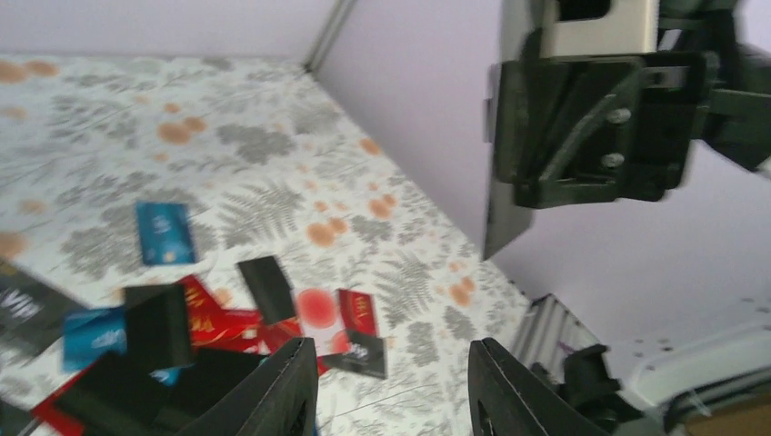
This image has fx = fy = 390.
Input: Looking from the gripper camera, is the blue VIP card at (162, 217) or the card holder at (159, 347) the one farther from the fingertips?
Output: The blue VIP card.
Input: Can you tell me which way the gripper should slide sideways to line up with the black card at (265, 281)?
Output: Left.
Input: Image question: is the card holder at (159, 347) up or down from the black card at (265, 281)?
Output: Down.
